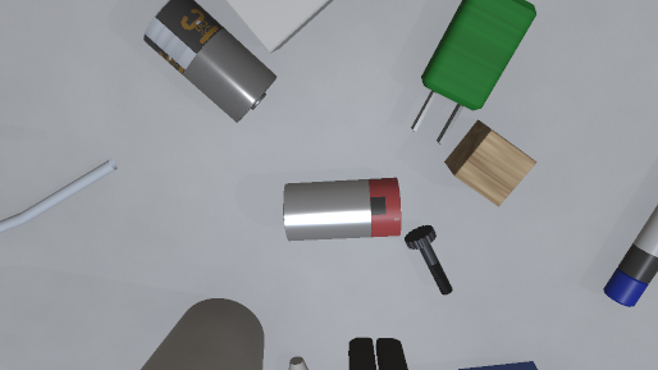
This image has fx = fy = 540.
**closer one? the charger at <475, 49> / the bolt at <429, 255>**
the charger

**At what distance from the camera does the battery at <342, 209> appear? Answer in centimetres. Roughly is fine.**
about 23 centimeters

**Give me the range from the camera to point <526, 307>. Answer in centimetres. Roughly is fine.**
about 27 centimeters

